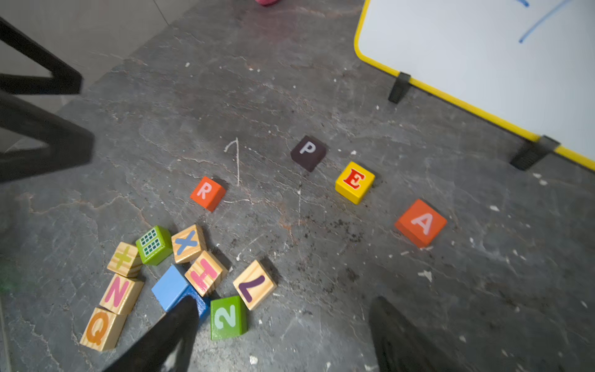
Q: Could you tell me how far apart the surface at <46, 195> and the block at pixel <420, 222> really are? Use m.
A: 0.497
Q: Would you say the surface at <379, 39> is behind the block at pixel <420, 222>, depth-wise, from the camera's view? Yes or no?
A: yes
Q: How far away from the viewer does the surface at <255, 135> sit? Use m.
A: 0.282
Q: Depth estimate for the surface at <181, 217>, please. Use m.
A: 0.253
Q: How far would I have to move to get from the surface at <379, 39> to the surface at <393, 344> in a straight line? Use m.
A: 0.292
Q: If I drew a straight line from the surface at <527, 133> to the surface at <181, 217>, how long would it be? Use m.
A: 0.370
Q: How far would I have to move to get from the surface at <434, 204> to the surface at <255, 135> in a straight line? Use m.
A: 0.219
